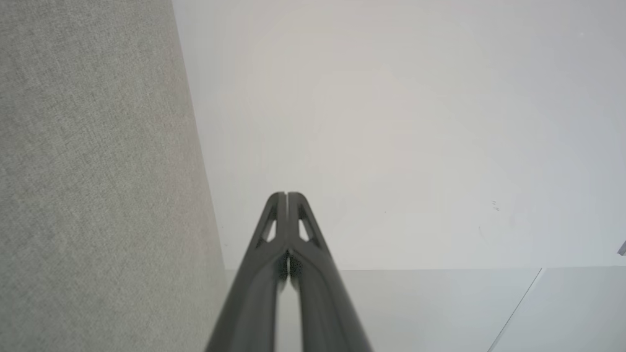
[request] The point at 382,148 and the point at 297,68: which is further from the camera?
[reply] point at 382,148
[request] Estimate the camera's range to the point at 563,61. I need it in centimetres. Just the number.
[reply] 55.4
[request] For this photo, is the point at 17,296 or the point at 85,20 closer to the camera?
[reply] point at 17,296
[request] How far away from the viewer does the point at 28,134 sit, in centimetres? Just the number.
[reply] 13.9
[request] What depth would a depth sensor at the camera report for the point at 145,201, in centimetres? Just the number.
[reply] 25.0
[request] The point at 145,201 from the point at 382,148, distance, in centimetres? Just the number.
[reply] 50.4
